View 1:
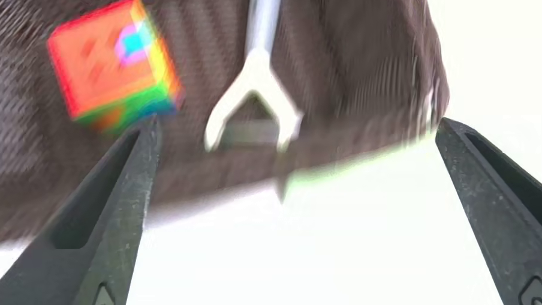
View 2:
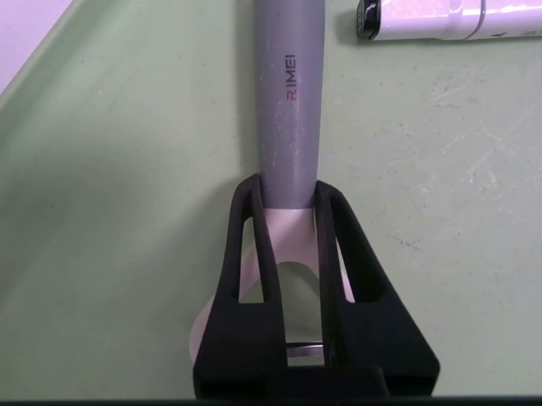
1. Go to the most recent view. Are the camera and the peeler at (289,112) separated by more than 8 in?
No
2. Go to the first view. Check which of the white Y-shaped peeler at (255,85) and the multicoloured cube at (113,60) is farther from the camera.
The white Y-shaped peeler, by depth.
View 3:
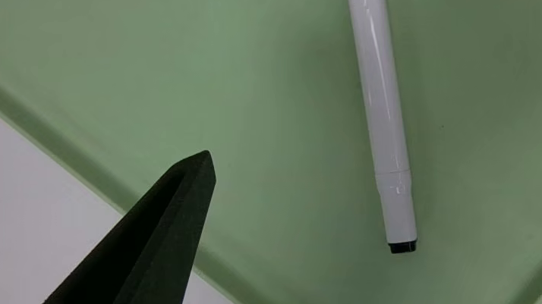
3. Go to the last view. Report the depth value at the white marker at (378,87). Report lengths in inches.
8.4 in or so.
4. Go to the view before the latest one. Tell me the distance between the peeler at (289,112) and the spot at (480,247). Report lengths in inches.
Somewhere around 3.4 in.
